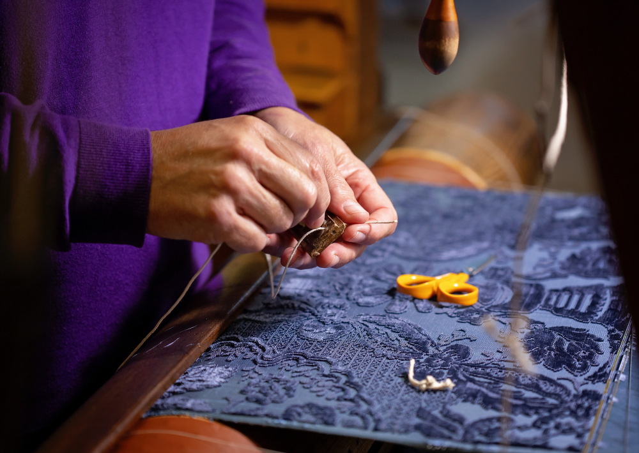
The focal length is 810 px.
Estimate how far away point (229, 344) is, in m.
0.58
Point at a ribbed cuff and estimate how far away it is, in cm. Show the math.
Location: (111, 185)
Edges: (107, 242), (115, 126)
Apparent size = sqrt((115 - 107)**2 + (242 - 126)**2) = 116 px
Physical size ~ 7.4 cm
Depth = focal length * physical size / apparent size = 810 * 7.4 / 116 = 51.7 cm
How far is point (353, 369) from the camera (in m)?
0.54
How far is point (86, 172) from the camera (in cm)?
50.5
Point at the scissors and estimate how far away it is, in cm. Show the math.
Location: (443, 285)
Edges: (398, 288), (476, 286)
Apparent size = sqrt((476 - 398)**2 + (288 - 286)**2) = 78 px
Physical size ~ 6.1 cm
Depth = focal length * physical size / apparent size = 810 * 6.1 / 78 = 63.3 cm
